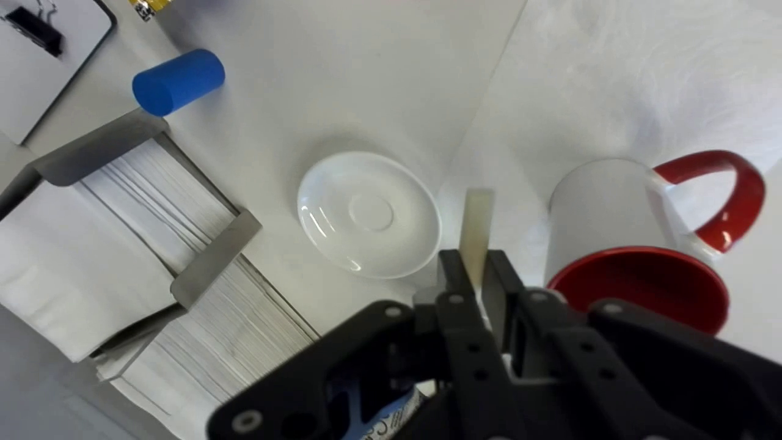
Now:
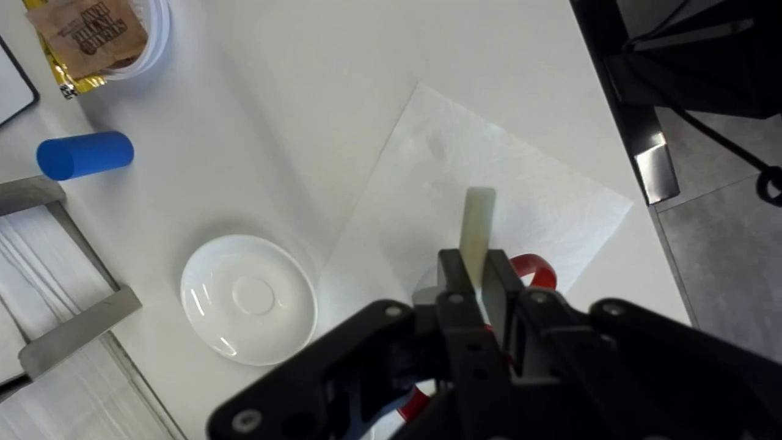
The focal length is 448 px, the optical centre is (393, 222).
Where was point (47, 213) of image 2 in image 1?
[157, 146]
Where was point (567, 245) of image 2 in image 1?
[763, 129]
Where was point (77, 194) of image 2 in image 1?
[178, 121]
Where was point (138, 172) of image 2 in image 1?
[233, 92]
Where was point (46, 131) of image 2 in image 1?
[136, 59]
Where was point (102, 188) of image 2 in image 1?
[201, 112]
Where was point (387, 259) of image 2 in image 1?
[518, 164]
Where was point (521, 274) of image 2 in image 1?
[700, 175]
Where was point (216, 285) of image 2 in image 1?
[332, 204]
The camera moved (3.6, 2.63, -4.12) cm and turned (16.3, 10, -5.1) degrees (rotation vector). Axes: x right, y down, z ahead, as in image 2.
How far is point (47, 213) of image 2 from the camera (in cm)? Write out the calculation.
Match in image 1: (157, 146)
Lens distortion: small
With the camera's turn undone = (157, 146) rotated by (-16.3, -10, 5.1) degrees = (53, 247)
Disparity in y = 247 - 213 = 34 px
Pixels from centre = 247 - 222 = 25 px
Depth = (focal length · move down - pixels from centre · move ahead) / disparity = (448 · 2.63 - 25 · (-4.12)) / 34 = (1178.24 - (-103)) / 34 = 1281.24 / 34 = 37.7 cm
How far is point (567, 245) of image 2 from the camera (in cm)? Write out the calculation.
Match in image 1: (763, 129)
Lens distortion: small
With the camera's turn undone = (763, 129) rotated by (-16.3, -10, 5.1) degrees = (645, 287)
Disparity in x = 645 - 567 = 78 px
Pixels from centre = 645 - 393 = 252 px
Depth = (focal length · move right - pixels from centre · move ahead) / disparity = (448 · 3.6 - 252 · (-4.12)) / 78 = (1612.8 - (-1038.24)) / 78 = 2651.04 / 78 = 34.0 cm
